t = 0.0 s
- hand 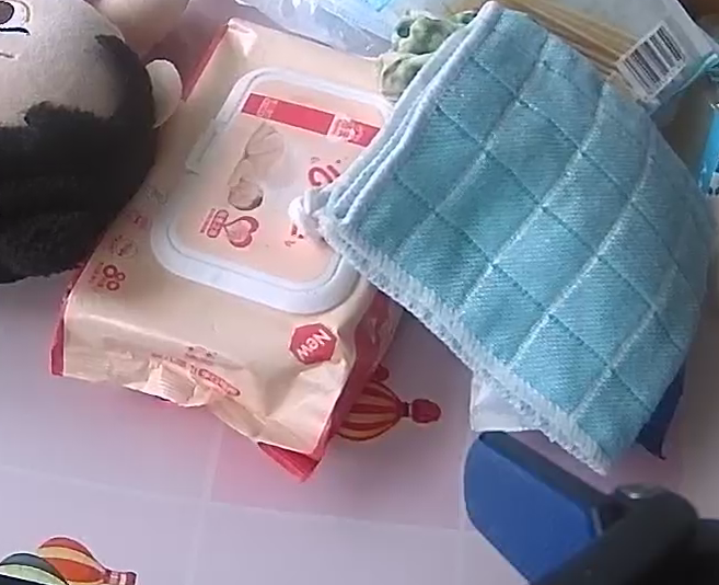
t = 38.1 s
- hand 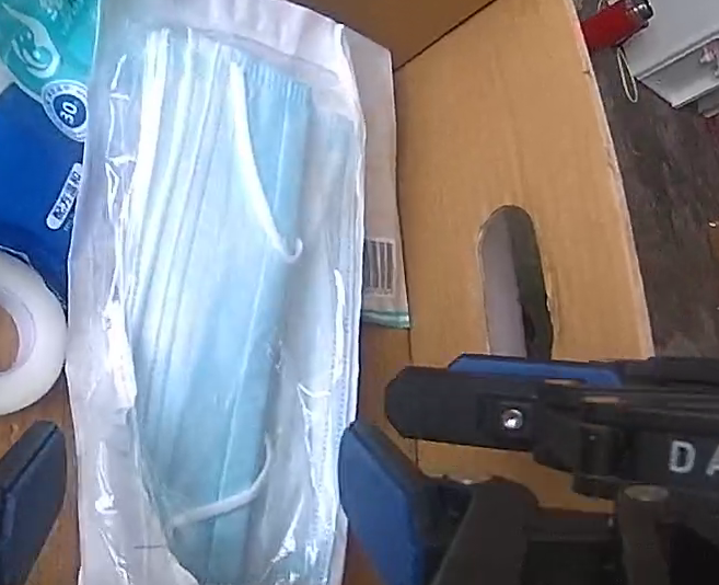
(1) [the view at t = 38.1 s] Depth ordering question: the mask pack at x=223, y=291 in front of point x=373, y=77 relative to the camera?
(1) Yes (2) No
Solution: 1
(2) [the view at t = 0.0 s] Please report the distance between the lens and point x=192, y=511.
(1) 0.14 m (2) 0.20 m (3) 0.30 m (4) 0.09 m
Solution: 3
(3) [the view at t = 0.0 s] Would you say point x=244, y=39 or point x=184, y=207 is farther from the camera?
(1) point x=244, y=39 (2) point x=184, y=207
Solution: 1
